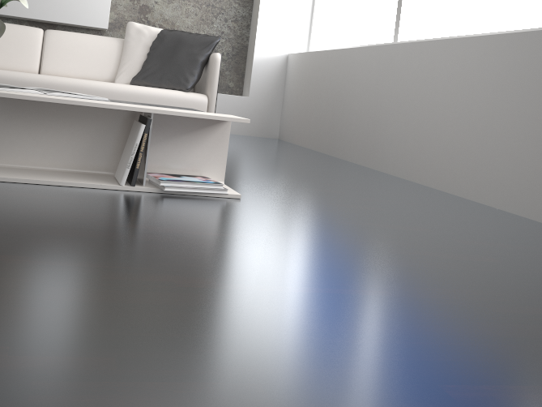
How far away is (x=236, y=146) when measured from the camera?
5.57 meters

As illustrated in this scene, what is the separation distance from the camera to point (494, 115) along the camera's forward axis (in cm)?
358

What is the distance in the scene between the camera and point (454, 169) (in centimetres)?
394

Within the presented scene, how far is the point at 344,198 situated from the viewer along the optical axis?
3.24 m

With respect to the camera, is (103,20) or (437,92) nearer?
(437,92)

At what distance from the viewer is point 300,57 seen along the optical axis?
21.9ft

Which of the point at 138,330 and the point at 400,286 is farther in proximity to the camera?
the point at 400,286

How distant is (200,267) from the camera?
66.9 inches

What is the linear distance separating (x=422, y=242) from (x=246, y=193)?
2.94 feet

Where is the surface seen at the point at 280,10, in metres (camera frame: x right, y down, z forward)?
(0.10, -1.93, 7.00)

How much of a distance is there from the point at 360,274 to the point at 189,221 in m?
0.64

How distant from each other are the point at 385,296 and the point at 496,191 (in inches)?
83.1

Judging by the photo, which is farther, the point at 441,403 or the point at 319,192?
the point at 319,192

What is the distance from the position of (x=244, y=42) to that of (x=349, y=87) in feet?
6.99

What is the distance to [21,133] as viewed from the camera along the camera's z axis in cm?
281

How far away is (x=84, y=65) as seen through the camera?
15.9 feet

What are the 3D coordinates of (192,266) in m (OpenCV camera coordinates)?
(-0.18, 0.14, 1.70)

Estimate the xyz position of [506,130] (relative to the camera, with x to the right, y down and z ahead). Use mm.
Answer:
(1154, -358, 3482)

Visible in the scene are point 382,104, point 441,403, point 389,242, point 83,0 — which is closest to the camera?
point 441,403

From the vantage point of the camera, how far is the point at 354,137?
532cm

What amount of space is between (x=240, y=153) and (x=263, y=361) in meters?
3.81

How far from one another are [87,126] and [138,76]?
6.45 ft

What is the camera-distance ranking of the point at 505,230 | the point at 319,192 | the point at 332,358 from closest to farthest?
1. the point at 332,358
2. the point at 505,230
3. the point at 319,192
